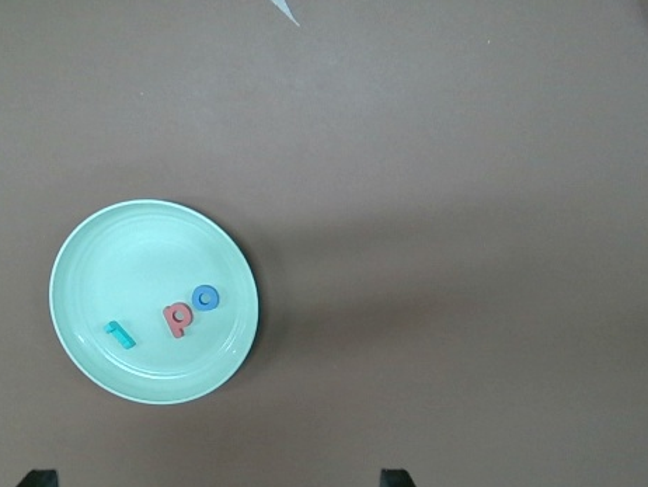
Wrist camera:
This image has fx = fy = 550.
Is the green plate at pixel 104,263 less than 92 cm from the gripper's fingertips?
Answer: Yes
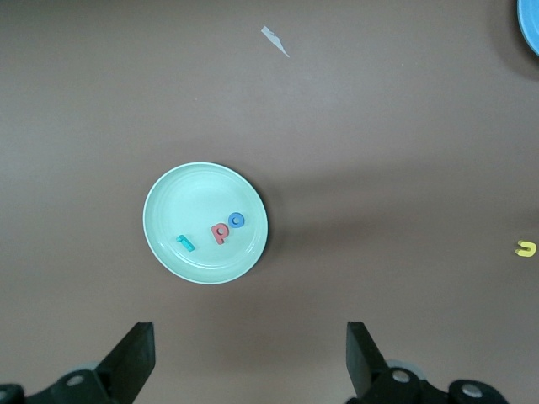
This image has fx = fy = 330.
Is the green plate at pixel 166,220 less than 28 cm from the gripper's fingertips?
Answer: No
